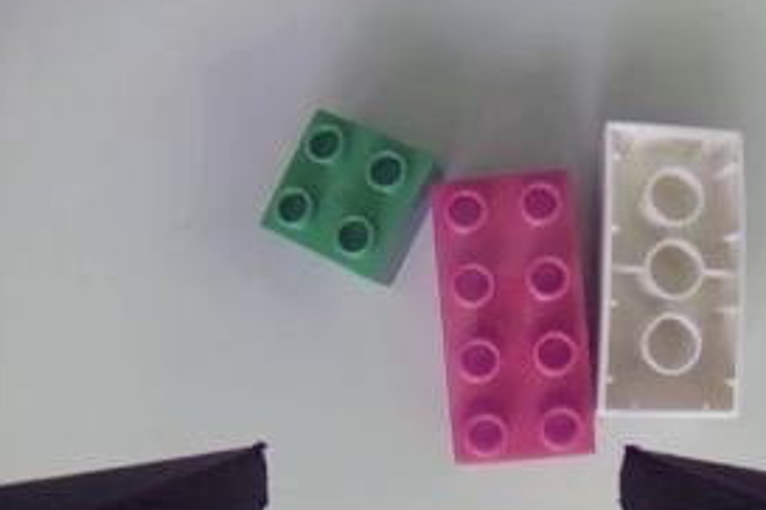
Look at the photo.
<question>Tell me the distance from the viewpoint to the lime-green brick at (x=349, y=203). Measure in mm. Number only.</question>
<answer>142</answer>
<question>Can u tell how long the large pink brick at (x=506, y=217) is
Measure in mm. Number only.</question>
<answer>62</answer>
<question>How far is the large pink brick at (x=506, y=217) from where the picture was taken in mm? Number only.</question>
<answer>138</answer>
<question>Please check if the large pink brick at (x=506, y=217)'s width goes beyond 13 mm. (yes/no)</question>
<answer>yes</answer>
